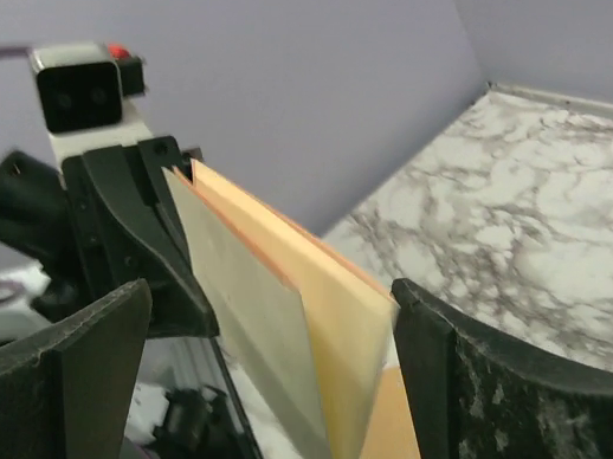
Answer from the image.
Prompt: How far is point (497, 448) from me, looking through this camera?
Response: It's 7.4 cm away.

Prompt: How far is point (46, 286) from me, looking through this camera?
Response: It's 36.2 cm away.

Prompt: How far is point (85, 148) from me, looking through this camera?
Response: It's 24.8 cm away.

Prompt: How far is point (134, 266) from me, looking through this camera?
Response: It's 22.5 cm away.

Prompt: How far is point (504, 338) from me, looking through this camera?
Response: It's 9.4 cm away.

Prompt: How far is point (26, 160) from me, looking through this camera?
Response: It's 29.5 cm away.

